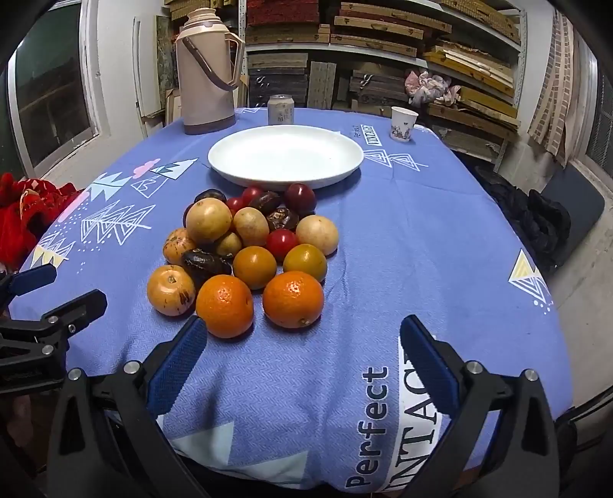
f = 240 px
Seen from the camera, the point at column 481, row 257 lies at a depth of twenty-four centimetres.
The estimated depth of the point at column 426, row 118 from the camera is one hundred seventeen centimetres.
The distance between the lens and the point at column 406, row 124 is forty-nine centimetres.
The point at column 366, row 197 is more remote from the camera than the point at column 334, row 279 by ten centimetres.
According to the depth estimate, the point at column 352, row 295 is twenty-one centimetres from the camera.
